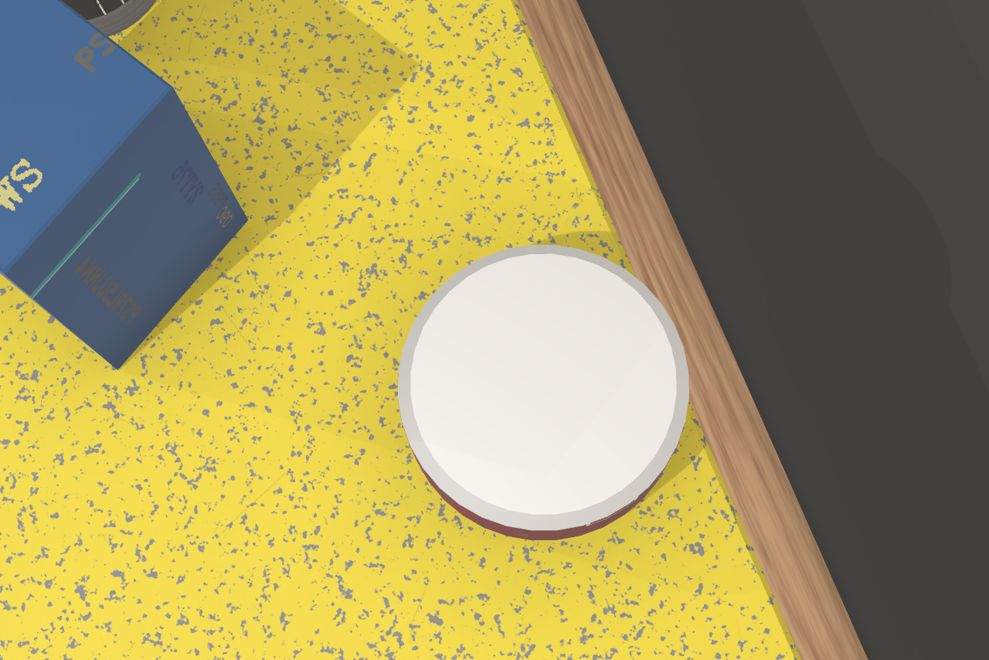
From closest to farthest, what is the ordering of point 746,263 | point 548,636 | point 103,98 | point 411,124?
point 103,98
point 548,636
point 411,124
point 746,263

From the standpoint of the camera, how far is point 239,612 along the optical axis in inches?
19.14

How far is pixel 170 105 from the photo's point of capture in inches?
16.21

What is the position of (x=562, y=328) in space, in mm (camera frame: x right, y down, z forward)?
(20, -1, 469)

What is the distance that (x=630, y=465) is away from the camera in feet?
1.50

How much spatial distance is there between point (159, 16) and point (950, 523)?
1.946 feet

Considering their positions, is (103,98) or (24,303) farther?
(24,303)

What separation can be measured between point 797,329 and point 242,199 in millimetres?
662

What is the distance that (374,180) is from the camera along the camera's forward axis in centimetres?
51.8

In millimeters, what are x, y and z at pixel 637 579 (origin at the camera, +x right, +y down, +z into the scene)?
(43, 75, 486)

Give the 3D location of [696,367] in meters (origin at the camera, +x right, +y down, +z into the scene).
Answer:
(0.169, 0.031, 1.349)

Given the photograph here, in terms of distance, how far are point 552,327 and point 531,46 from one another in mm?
109

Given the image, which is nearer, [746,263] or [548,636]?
[548,636]

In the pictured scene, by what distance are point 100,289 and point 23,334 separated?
70mm

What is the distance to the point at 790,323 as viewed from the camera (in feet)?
3.69

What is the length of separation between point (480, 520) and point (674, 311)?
35.72 inches

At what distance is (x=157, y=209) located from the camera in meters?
0.45

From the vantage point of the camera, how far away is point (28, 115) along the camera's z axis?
0.40 m

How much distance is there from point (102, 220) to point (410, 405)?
4.04 inches

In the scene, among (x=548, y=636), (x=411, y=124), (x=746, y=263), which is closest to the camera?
(x=548, y=636)

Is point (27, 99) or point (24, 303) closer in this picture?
point (27, 99)

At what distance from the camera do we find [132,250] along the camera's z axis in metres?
0.45

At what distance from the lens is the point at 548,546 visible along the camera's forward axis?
1.604ft
